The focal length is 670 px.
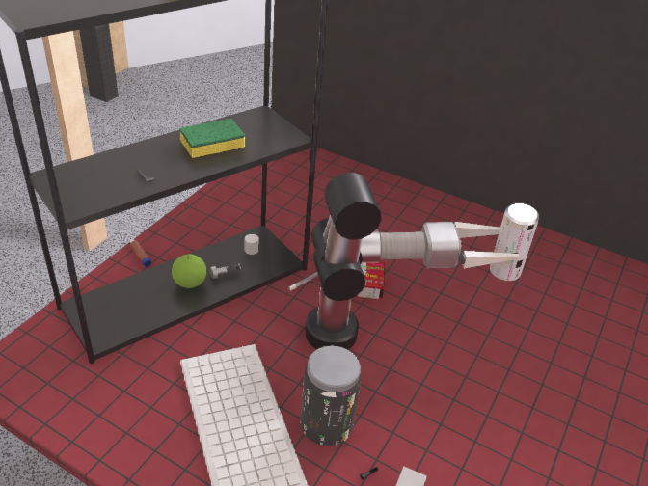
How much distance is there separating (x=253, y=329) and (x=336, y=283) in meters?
0.214

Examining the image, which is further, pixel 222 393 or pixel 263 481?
pixel 222 393

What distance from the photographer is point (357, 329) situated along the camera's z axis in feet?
3.819

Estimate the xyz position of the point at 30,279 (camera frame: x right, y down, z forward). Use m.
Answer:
(-1.152, 0.142, 2.557)

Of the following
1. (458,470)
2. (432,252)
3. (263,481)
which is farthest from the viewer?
(432,252)

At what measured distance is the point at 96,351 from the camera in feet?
3.617

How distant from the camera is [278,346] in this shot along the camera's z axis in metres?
1.161

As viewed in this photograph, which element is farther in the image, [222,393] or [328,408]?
[222,393]

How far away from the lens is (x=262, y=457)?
0.971m

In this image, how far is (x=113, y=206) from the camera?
3.138 feet

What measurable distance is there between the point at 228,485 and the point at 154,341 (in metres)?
0.316

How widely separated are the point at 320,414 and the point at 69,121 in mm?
1790

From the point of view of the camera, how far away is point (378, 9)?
1.407m

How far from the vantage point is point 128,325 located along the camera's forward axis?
3.785 ft

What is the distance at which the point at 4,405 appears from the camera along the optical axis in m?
1.019

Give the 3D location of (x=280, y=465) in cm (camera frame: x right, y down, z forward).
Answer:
(-6.4, 32.2, 96.4)

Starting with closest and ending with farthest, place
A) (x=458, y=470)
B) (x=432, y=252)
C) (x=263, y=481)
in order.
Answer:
(x=263, y=481)
(x=458, y=470)
(x=432, y=252)

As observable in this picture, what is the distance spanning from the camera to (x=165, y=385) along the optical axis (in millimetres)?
1076

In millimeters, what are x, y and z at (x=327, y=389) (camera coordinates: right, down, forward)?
(5, 203, 931)

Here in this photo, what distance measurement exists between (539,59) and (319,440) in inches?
32.50

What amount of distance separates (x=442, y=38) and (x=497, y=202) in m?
0.383

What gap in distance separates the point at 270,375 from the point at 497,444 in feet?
1.219
